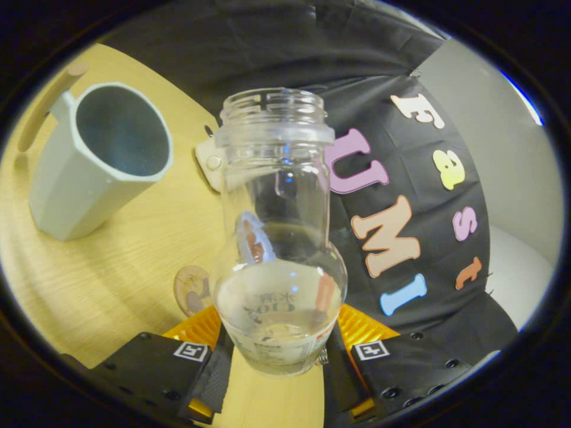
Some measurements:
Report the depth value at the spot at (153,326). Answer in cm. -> 13
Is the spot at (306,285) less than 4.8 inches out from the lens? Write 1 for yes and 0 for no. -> 1
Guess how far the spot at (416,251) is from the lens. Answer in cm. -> 80
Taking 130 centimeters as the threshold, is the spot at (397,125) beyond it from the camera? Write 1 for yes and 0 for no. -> 0
